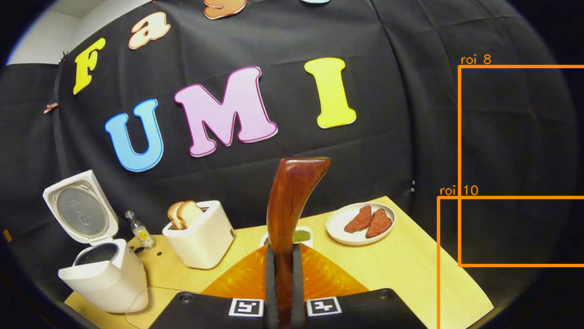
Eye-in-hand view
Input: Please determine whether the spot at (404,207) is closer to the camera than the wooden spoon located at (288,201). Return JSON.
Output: {"value": false}
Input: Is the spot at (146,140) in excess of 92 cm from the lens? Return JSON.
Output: {"value": false}
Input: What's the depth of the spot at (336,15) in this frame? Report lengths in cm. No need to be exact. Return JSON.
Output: {"value_cm": 61}
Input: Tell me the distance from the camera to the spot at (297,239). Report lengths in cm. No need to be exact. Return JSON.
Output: {"value_cm": 53}
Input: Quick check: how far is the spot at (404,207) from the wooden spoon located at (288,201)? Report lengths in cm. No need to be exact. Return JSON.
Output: {"value_cm": 92}
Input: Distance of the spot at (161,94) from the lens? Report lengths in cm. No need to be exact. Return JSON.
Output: {"value_cm": 64}
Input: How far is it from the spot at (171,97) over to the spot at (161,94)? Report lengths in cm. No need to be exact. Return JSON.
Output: {"value_cm": 6}
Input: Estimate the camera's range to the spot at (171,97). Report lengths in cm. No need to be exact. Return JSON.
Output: {"value_cm": 65}
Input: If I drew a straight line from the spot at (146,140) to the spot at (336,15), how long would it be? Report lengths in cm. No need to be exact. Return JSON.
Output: {"value_cm": 102}
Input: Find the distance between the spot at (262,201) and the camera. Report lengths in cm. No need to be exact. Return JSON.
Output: {"value_cm": 77}
